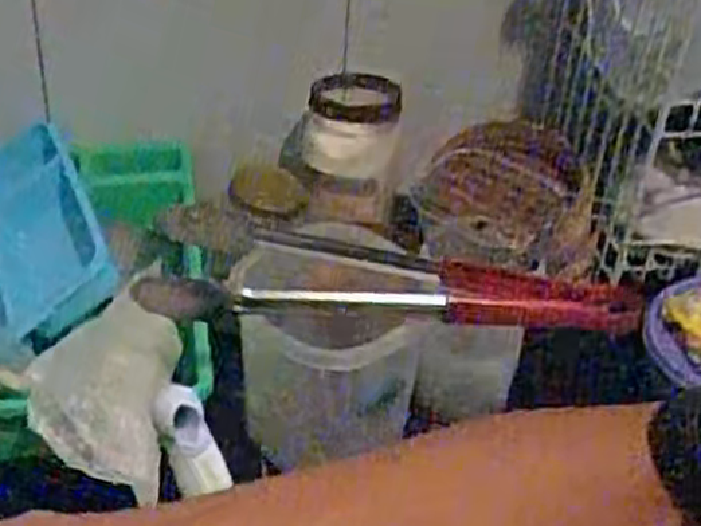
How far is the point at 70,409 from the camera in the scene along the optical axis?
0.636 metres

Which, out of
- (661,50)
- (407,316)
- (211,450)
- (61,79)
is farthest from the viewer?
(61,79)

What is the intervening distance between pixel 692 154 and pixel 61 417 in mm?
536

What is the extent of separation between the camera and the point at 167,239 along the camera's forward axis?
75.9 cm

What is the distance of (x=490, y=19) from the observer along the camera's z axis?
3.010 feet

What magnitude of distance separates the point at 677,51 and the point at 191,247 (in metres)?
0.415

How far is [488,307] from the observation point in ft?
2.276

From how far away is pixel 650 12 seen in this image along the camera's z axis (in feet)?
2.678

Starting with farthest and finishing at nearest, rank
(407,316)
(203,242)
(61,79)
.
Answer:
1. (61,79)
2. (203,242)
3. (407,316)

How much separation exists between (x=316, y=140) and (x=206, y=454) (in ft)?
1.492

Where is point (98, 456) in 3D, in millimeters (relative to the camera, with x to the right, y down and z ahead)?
(-160, 123, 636)

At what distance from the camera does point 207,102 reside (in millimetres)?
968

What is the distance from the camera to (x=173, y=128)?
100.3 cm

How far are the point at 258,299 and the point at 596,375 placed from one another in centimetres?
29.0

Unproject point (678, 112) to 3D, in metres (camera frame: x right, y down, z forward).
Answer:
(0.251, -0.116, 0.794)

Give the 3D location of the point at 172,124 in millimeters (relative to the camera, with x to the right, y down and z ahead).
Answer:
(-179, -139, 999)

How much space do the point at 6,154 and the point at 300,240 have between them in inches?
16.26

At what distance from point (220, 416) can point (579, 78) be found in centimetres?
41.9

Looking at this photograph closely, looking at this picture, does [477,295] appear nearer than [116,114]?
Yes

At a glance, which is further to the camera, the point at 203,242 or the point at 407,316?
the point at 203,242

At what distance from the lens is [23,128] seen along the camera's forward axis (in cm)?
98.4

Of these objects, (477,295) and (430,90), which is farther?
(430,90)

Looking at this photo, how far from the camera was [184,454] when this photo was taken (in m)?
0.522
